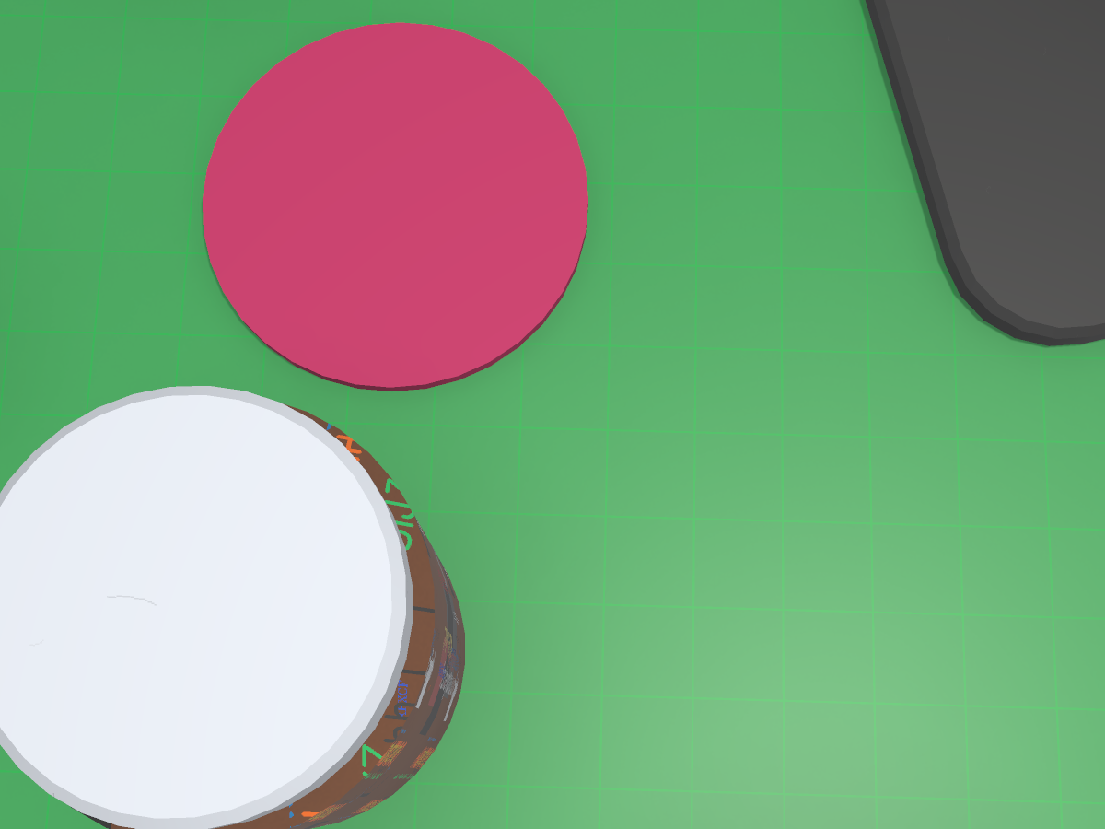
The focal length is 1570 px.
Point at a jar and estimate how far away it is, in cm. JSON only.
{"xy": [218, 618], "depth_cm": 24.0}
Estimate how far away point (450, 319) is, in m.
0.360
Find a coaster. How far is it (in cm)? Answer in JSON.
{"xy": [395, 206], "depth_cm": 36.7}
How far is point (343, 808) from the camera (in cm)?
27.8
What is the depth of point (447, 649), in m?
0.292
